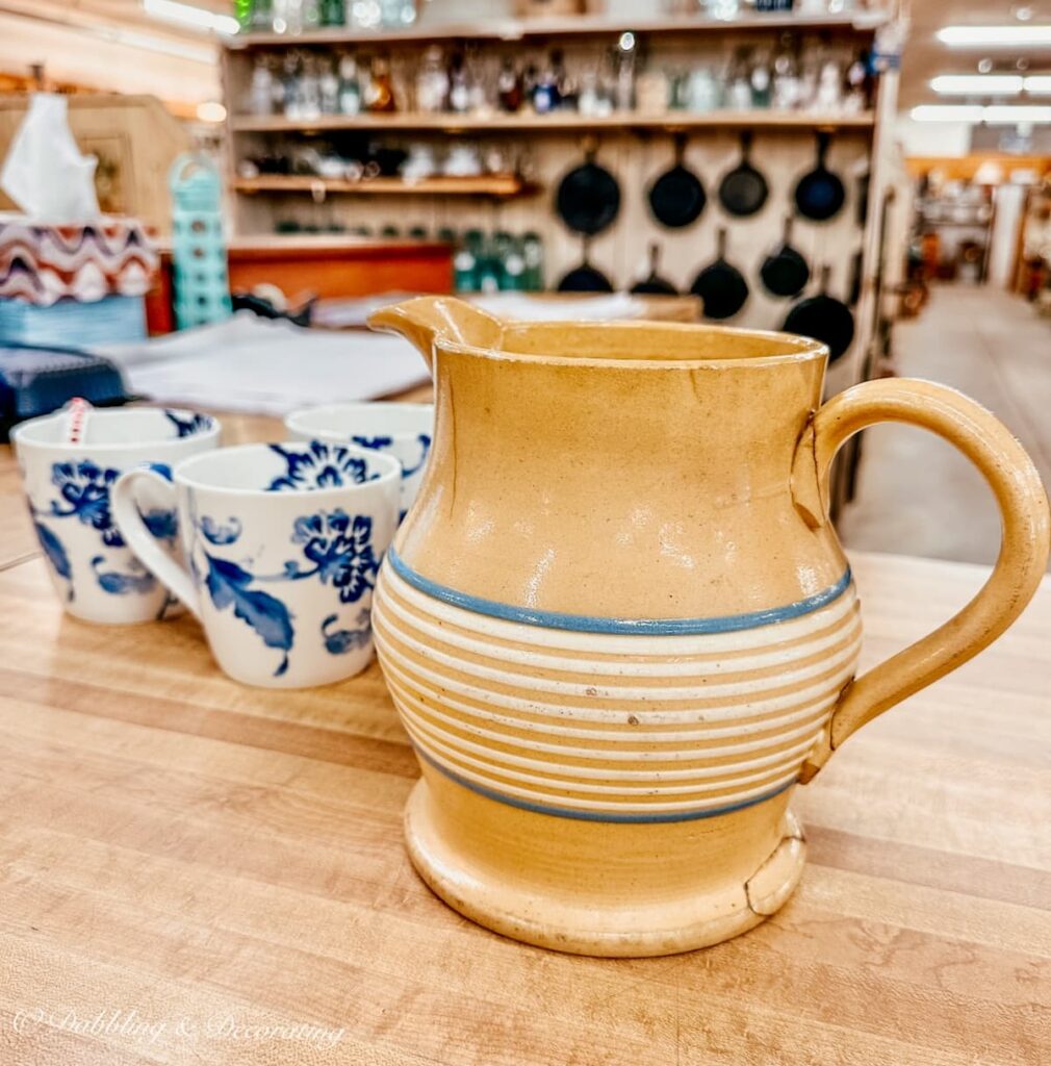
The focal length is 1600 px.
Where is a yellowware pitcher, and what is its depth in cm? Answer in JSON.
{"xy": [642, 617], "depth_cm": 52.9}
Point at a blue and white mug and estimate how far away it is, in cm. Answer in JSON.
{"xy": [275, 553], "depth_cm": 59.2}
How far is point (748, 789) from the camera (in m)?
0.537
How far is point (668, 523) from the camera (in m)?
0.532
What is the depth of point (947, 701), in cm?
60.9
